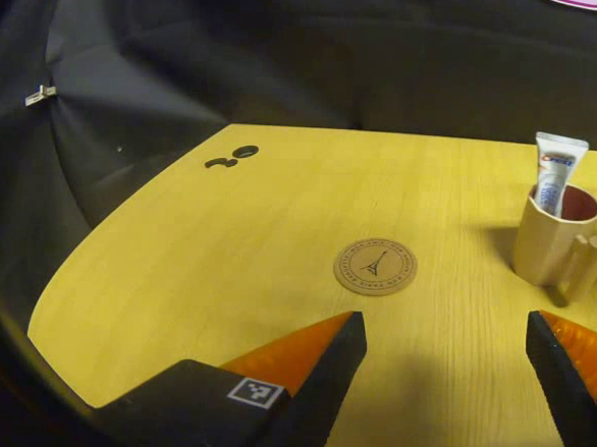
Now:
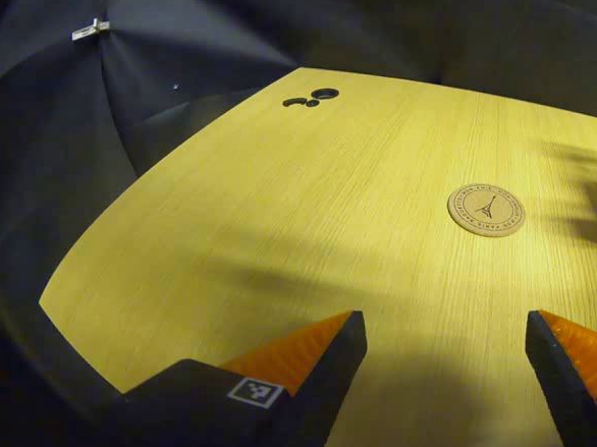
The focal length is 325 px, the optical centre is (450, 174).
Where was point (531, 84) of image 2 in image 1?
[448, 117]
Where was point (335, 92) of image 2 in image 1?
[255, 148]
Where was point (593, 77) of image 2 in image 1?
[514, 101]
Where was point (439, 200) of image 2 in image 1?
[326, 256]
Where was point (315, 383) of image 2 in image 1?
on the gripper
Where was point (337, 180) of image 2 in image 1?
[237, 241]
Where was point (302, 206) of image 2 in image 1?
[204, 267]
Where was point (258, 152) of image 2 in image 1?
[177, 214]
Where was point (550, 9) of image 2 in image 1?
[452, 35]
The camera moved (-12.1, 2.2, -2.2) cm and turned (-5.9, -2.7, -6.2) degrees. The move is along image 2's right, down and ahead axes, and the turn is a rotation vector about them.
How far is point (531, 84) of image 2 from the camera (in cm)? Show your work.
Same point in image 1: (448, 117)
Lens distortion: too large to triangulate
Depth: about 61.8 cm
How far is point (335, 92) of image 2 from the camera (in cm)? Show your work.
Same point in image 1: (255, 148)
Lens distortion: too large to triangulate
Depth: about 57.9 cm
